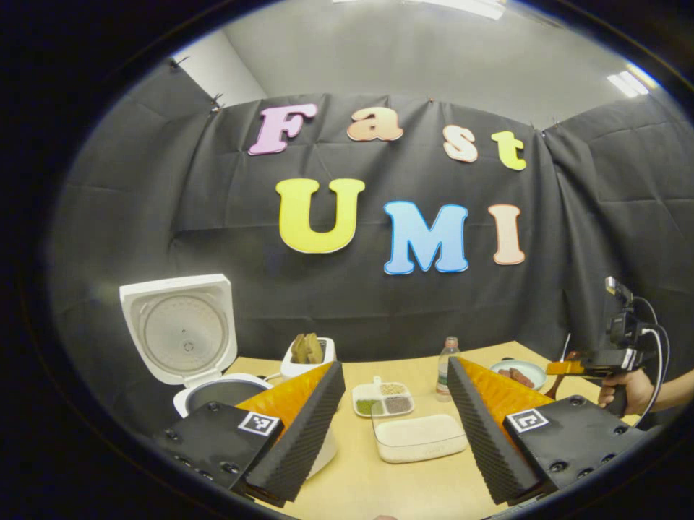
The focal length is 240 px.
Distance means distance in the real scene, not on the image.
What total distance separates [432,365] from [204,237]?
3.661ft

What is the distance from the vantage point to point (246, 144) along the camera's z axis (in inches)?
35.82

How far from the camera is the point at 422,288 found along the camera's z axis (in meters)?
0.89

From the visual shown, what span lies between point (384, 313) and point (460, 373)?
0.82m

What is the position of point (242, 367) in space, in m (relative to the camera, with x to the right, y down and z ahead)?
(-0.454, 0.488, 0.786)

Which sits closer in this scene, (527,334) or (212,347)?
(212,347)

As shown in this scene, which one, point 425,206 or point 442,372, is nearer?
point 442,372

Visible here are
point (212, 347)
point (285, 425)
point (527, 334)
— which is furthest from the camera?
point (527, 334)

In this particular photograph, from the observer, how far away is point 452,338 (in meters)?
0.50

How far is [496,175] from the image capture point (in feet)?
2.82

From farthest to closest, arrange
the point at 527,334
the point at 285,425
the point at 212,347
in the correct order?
the point at 527,334, the point at 212,347, the point at 285,425

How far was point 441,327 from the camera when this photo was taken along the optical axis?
88.4 cm

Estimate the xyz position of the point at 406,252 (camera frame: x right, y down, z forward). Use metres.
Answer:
(0.234, -0.035, 0.888)

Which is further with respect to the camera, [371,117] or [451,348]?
[371,117]

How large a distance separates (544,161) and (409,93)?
0.83 m

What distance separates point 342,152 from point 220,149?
629mm

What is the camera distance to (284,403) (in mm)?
91

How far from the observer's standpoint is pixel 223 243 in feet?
2.92

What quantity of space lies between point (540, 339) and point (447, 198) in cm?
94.6

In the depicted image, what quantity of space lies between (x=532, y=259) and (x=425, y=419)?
0.95 meters

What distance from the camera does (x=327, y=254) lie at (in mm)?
903

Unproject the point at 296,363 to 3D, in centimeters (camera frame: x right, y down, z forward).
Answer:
(-15.6, 32.7, 58.4)

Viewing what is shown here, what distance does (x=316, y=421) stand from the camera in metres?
0.09
